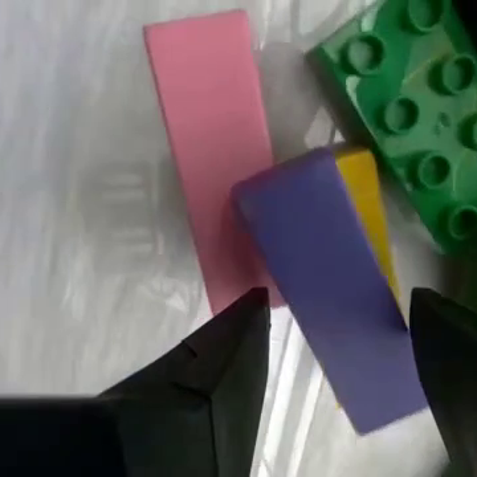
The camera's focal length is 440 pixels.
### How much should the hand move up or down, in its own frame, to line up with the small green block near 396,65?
up 2.3 inches

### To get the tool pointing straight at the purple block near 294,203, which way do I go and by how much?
left 0.4 inches, up 1.1 inches

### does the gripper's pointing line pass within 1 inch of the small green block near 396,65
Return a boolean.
false

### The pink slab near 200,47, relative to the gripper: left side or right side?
left

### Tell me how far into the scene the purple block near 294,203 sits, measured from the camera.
approx. 3.9 inches

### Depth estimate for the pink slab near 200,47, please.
approx. 3.9 inches

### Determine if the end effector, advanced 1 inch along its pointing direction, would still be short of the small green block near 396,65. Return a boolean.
false

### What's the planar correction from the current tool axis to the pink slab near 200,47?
left 1.2 inches, up 2.4 inches

